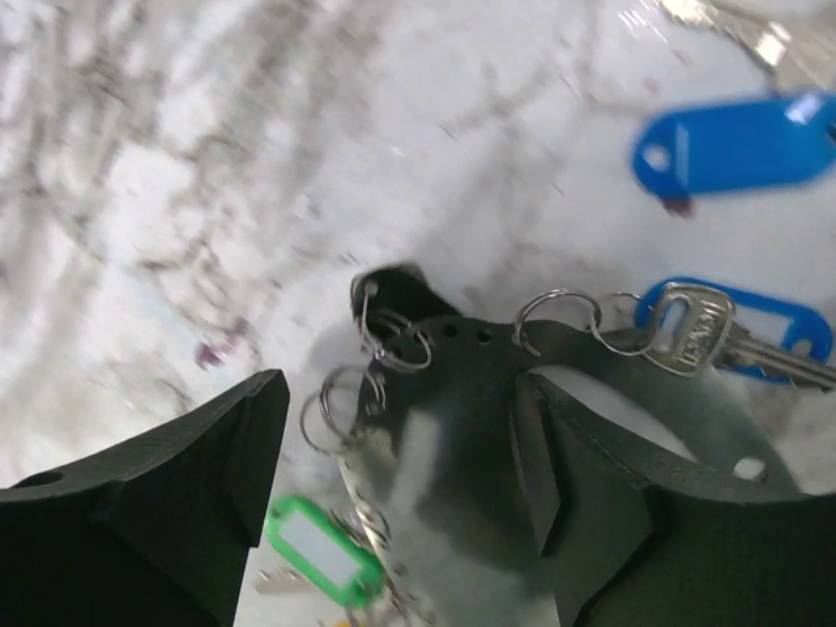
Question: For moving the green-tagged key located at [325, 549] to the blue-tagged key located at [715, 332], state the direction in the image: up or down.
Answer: up

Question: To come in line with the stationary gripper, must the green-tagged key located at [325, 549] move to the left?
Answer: nope

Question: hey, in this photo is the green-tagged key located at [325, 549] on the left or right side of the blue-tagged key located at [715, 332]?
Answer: left

